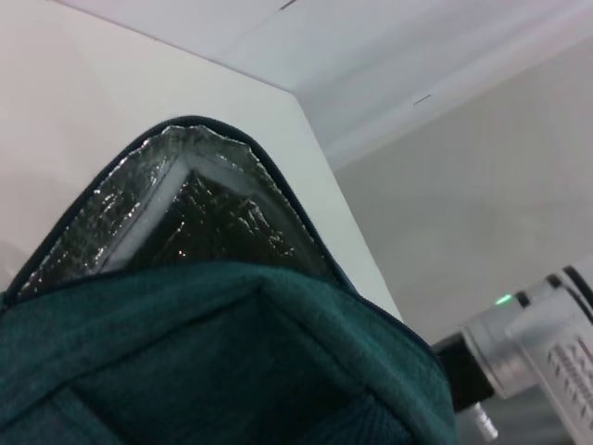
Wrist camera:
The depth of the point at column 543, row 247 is five feet.
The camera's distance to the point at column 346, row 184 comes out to five feet.
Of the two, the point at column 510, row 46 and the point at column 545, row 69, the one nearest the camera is the point at column 510, row 46.
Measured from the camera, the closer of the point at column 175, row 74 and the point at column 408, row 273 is the point at column 175, row 74.
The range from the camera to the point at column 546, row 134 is five feet.
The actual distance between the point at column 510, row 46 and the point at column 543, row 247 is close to two feet.
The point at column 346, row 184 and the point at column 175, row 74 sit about four feet from each other.
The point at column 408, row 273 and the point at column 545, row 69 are two feet apart.
